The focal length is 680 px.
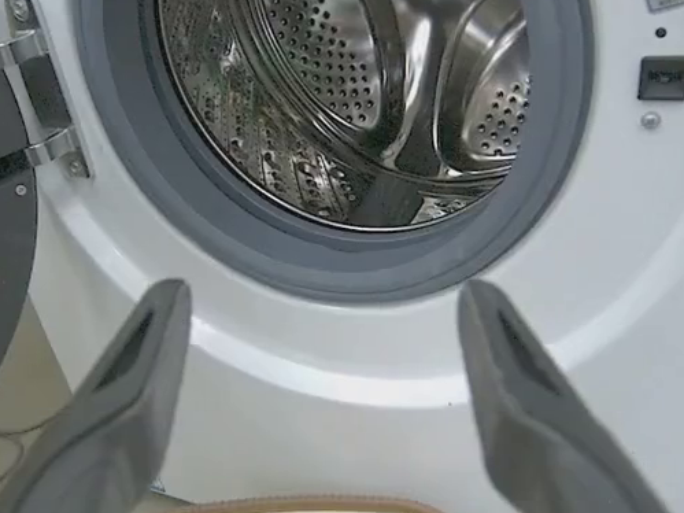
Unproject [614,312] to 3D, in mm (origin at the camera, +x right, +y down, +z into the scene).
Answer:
(160, 33, 400)

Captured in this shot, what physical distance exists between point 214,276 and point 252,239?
46 millimetres

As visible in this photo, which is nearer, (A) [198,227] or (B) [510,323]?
(B) [510,323]

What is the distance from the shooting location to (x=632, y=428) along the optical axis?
424 millimetres

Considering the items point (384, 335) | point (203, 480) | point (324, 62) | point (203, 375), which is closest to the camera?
point (384, 335)

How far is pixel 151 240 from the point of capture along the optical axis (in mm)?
534

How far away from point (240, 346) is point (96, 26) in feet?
0.87

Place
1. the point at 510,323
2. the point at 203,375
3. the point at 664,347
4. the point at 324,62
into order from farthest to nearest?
the point at 324,62 → the point at 203,375 → the point at 664,347 → the point at 510,323

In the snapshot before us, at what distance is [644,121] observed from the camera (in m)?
0.34

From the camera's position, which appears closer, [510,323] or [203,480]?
[510,323]

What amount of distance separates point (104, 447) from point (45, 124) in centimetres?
47.4

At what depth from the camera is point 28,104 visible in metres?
0.48

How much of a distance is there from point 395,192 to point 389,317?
1.140 feet

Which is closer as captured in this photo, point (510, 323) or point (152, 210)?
point (510, 323)

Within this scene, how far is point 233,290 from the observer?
0.53 meters

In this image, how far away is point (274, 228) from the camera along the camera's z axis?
1.739ft

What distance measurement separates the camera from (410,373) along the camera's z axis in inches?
19.32

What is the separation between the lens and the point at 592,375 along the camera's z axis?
41.4 centimetres

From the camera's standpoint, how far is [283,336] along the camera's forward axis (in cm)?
52.7

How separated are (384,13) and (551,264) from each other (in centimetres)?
44.0

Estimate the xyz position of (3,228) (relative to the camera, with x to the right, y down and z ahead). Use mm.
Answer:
(-242, -20, 468)

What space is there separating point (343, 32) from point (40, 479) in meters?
0.76

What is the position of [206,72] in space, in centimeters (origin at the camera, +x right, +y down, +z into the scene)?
(-14.9, -20.3, 73.5)
